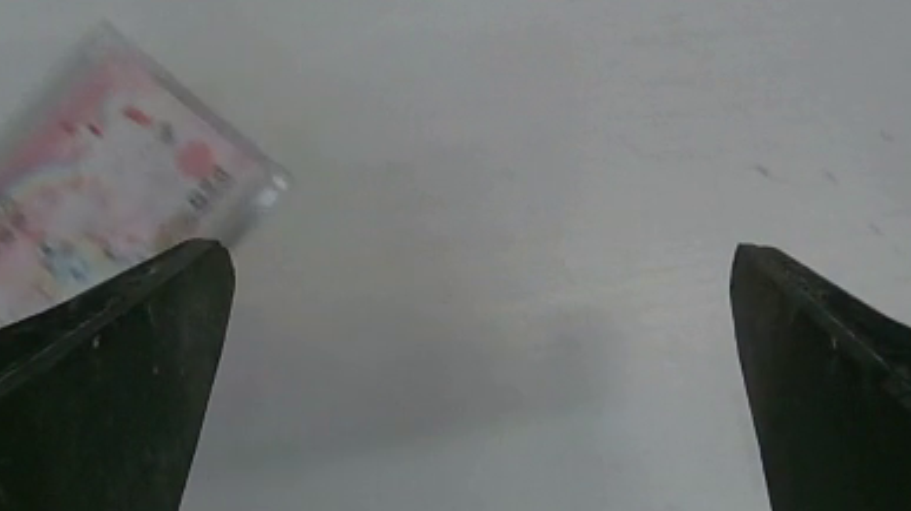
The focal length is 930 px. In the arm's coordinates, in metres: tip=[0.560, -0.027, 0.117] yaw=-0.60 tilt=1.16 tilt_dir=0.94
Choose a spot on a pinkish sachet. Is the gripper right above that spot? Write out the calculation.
Pinkish sachet: at (57, 208)
Where the gripper would land: (464, 324)
Error right in the picture ~ -0.106 m
Error up in the picture ~ 0.028 m
Picture right, in the arm's axes = (cos(yaw), sin(yaw)) = (cos(-0.60), sin(-0.60)) = (0.825, -0.565)
Picture up, in the arm's axes = (-sin(yaw), cos(yaw)) = (0.565, 0.825)
Move = error right * picture right + error up * picture up = -0.106 * (0.825, -0.565) + 0.028 * (0.565, 0.825) = (-0.072, 0.083) m
New position = tip + move = (0.560, -0.027) + (-0.072, 0.083) = (0.488, 0.056) m
Distance to move = sqrt((-0.072)**2 + 0.083**2) = 0.110 m
Lined up (within 0.02 m)? 0.110 >= 0.02, so no
